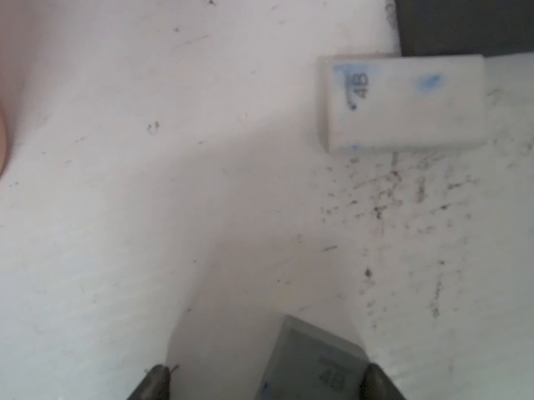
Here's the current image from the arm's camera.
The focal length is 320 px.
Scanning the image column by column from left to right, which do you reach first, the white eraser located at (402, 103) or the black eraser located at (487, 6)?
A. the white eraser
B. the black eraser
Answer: A
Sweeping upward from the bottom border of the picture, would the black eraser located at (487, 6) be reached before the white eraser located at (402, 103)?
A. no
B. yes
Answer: A
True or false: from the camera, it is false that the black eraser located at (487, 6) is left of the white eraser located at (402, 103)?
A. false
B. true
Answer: B
